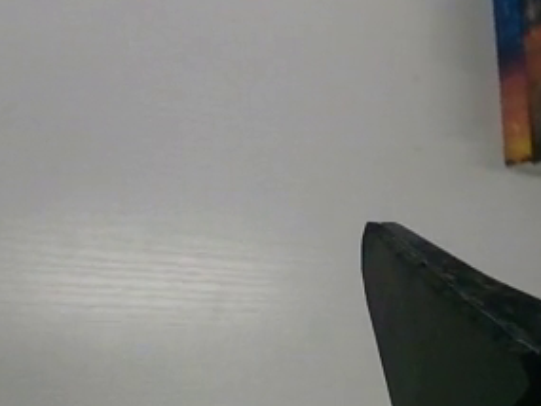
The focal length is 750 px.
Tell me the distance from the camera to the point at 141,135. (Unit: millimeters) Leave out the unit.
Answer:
407
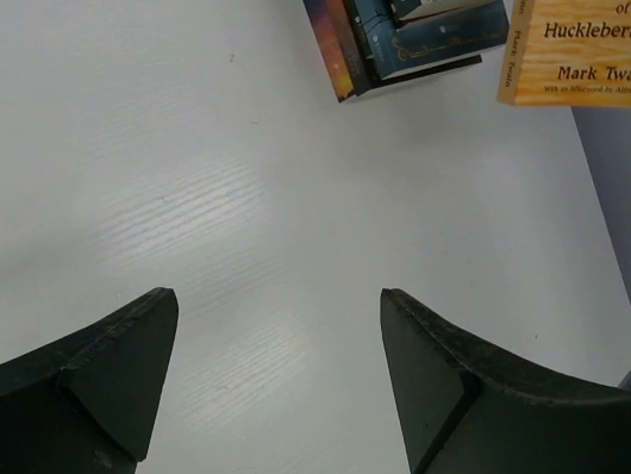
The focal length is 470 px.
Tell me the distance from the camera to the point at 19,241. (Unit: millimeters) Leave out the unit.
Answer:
257
